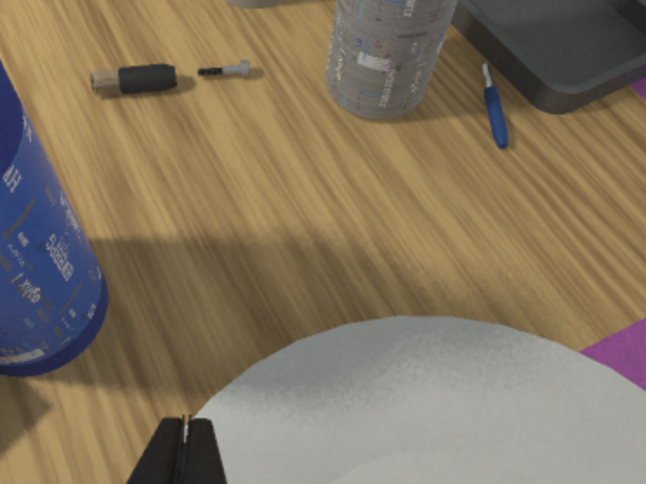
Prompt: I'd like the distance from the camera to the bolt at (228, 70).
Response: about 32.6 cm

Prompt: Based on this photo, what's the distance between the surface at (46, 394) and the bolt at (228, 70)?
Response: about 19.1 cm

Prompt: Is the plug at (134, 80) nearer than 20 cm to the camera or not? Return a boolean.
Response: false

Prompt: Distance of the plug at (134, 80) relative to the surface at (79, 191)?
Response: about 6.8 cm

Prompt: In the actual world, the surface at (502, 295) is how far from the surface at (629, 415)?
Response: about 6.5 cm

